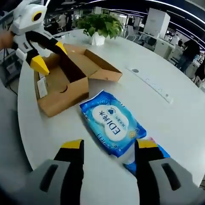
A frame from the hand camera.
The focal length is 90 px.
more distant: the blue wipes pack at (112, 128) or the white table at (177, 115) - The white table
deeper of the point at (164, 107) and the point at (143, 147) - The point at (164, 107)
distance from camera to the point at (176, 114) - 11.3 inches
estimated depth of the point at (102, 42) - 25.4 inches
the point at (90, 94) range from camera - 12.6 inches
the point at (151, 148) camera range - 2.8 inches
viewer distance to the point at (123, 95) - 13.0 inches
